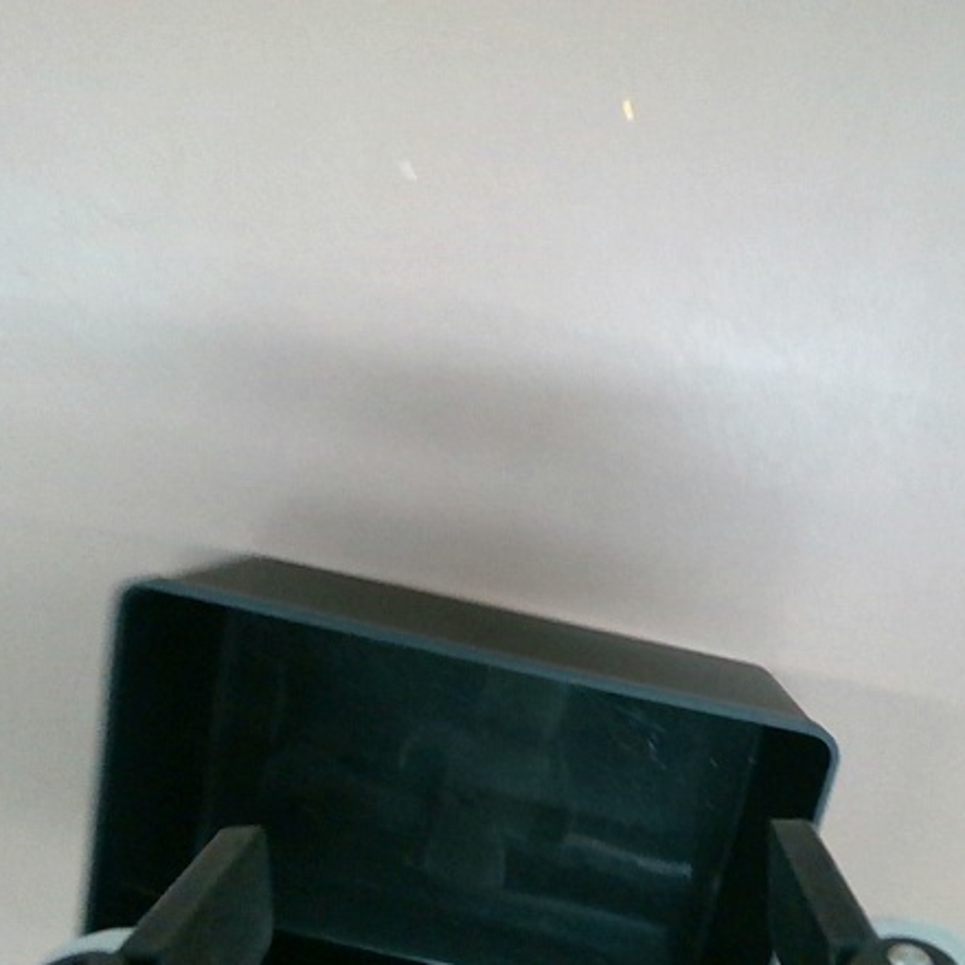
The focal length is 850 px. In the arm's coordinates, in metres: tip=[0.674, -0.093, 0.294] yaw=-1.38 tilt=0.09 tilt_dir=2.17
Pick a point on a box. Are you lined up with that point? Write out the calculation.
Box: at (459, 812)
Spot straight below the gripper: (594, 558)
Error right in the picture ≈ -0.075 m
Error up in the picture ≈ -0.139 m
Picture right, in the arm's axes = (cos(yaw), sin(yaw)) = (cos(-1.38), sin(-1.38)) = (0.190, -0.982)
Picture up, in the arm's axes = (-sin(yaw), cos(yaw)) = (0.982, 0.190)
Move = error right · picture right + error up · picture up = -0.075 · (0.190, -0.982) + (-0.139) · (0.982, 0.190) = (-0.151, 0.047) m
Goal = tip + move = (0.674, -0.093) + (-0.151, 0.047) = (0.523, -0.046) m
Distance to move = √((-0.151)² + 0.047²) = 0.158 m
Lined up (within 0.02 m)? 0.158 ≥ 0.02, so no
